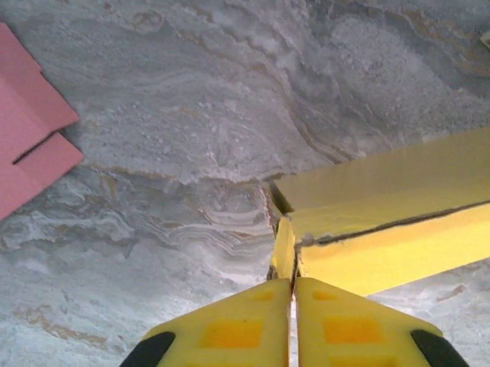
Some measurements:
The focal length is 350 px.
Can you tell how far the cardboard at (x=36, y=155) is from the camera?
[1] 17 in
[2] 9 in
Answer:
2
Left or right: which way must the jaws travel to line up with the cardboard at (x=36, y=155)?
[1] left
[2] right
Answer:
1
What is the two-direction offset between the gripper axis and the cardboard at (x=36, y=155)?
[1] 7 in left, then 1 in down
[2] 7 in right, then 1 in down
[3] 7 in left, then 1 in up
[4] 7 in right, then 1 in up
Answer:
1
